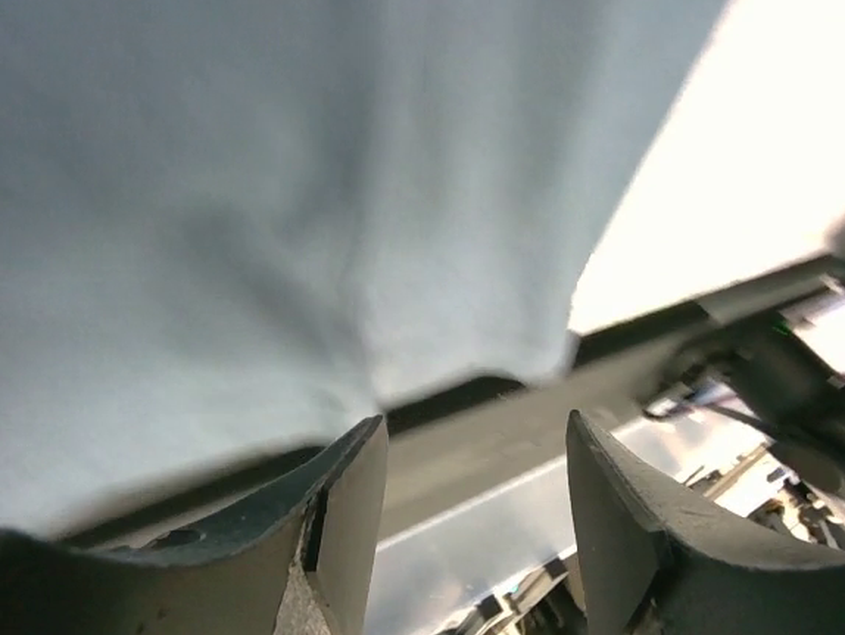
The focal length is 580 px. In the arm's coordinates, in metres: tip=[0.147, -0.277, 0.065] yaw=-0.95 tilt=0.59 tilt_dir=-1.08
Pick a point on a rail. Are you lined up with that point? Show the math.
Rail: at (471, 500)
Going straight down, the gripper lands at: (370, 286)
Gap right in the image ≈ 0.037 m
Gap up in the image ≈ -0.239 m
Image right, in the arm's axes = (cos(yaw), sin(yaw)) = (cos(-0.95), sin(-0.95)) = (0.582, -0.813)
Image up, in the arm's axes = (-sin(yaw), cos(yaw)) = (0.813, 0.582)
Move = gap right * image right + gap up * image up = 0.037 * (0.582, -0.813) + (-0.239) * (0.813, 0.582) = (-0.173, -0.169) m
Target = tip + move = (0.147, -0.277) + (-0.173, -0.169) = (-0.026, -0.446) m
Distance to move = sqrt((-0.173)^2 + (-0.169)^2) = 0.242 m
Lined up (within 0.02 m)? 0.242 >= 0.02, so no
